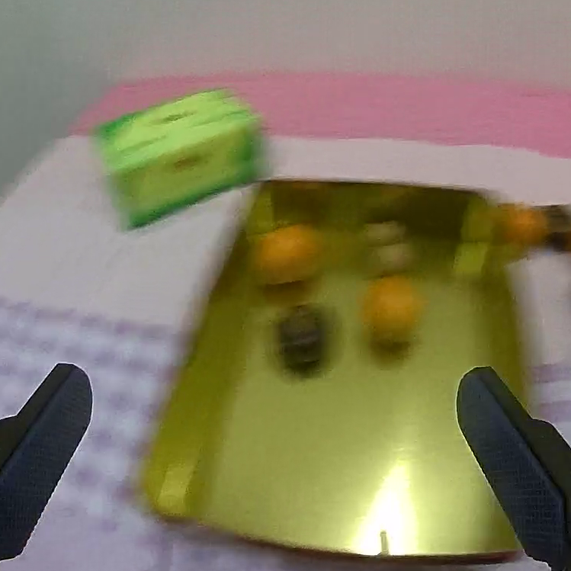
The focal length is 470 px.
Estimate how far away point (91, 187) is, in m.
0.440
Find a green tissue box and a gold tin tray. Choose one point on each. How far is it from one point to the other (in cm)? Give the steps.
Green tissue box: at (171, 155), depth ~ 36.1 cm
Gold tin tray: at (353, 457), depth ~ 22.4 cm
Difference in the image plane ~ 21.7 cm
Depth difference = 36.1 - 22.4 = 13.7 cm
Distance = sqrt(difference in the image plane**2 + depth difference**2) = sqrt(21.7**2 + 13.7**2) = 25.7 cm
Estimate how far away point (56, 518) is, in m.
0.207
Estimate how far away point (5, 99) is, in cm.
70.8
